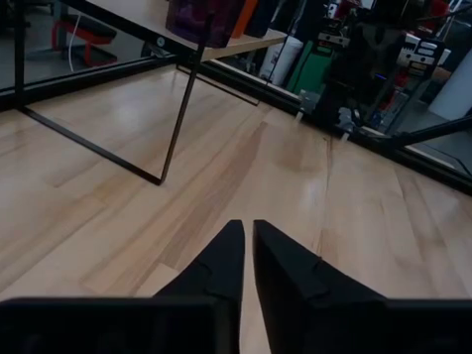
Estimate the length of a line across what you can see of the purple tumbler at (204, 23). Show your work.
Real span ~ 6.4 cm
Opposite edges: (167, 23), (235, 23)
Apparent span = 235 - 167 = 68 px
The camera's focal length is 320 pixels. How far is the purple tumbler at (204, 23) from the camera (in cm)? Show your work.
Distance = focal length * real span / apparent span = 320 * 6.4 / 68 = 30.1 cm
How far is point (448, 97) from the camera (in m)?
3.950
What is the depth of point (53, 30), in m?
2.811
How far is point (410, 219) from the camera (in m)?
0.489
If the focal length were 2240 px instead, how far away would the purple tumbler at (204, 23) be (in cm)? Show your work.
Distance = focal length * real span / apparent span = 2240 * 6.4 / 68 = 210.8 cm
